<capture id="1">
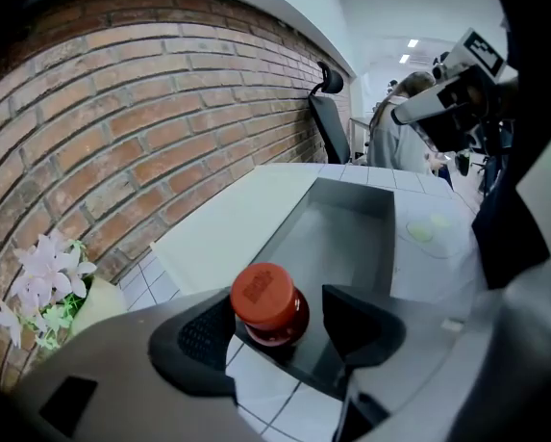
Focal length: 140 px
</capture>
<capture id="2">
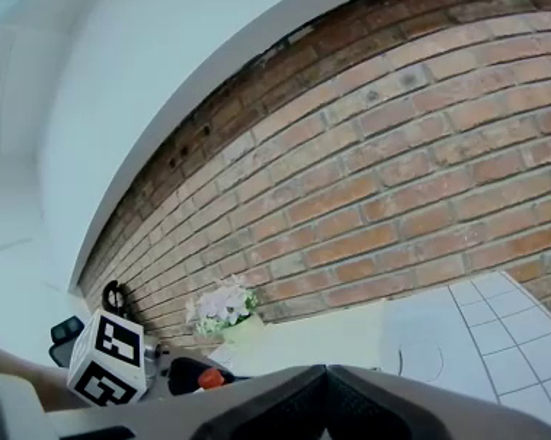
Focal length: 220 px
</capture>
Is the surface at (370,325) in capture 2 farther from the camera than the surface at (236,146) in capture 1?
No
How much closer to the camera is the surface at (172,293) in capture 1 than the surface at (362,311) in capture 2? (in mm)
109mm
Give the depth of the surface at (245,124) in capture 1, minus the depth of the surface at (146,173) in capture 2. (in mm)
-449mm
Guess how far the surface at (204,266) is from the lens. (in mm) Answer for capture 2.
Around 766mm
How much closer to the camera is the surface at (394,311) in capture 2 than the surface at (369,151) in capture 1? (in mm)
342mm
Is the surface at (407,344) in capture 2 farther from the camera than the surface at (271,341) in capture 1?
Yes
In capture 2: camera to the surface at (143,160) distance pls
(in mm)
Around 769mm
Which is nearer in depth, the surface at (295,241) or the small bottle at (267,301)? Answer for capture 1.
The small bottle at (267,301)
